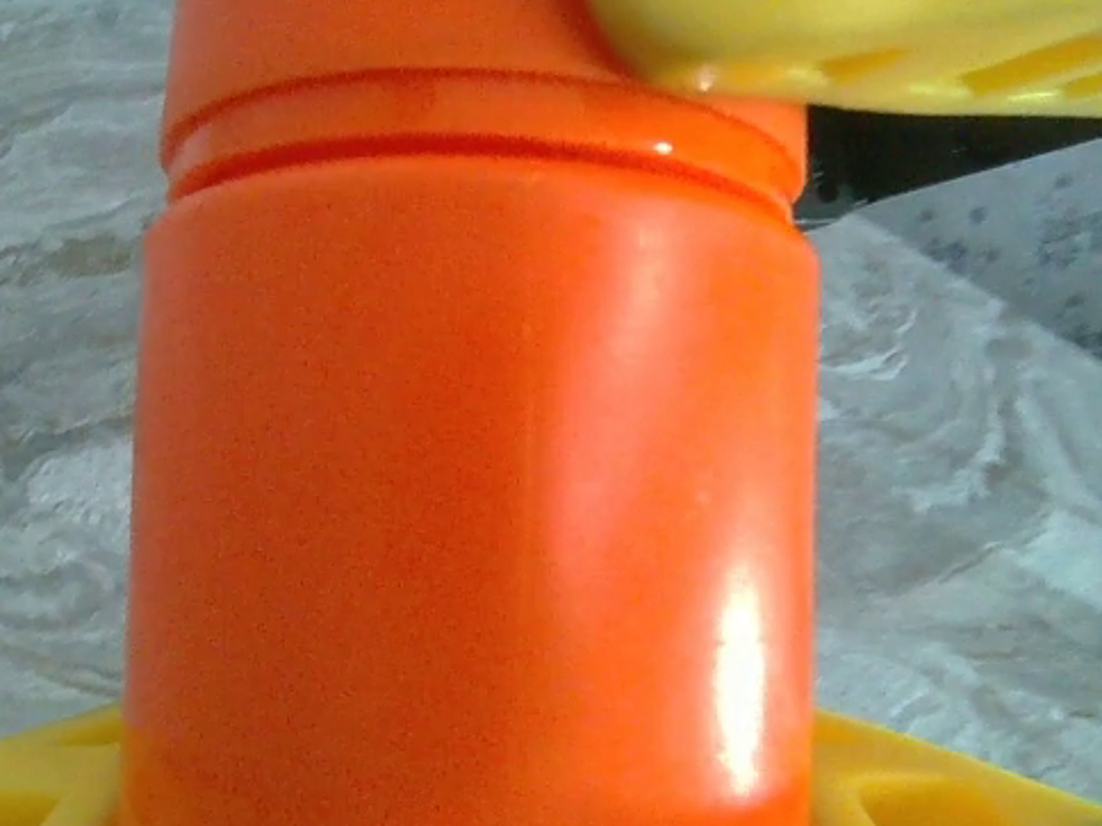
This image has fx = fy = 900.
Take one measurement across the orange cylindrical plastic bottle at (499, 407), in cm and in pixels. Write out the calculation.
Real size ~ 4.6 cm
Edges: (141, 402), (812, 412)
Apparent size = sqrt((812 - 141)**2 + (412 - 402)**2) = 671 px
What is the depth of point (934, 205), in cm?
65.9
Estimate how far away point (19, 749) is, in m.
0.07
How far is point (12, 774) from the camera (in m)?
0.07
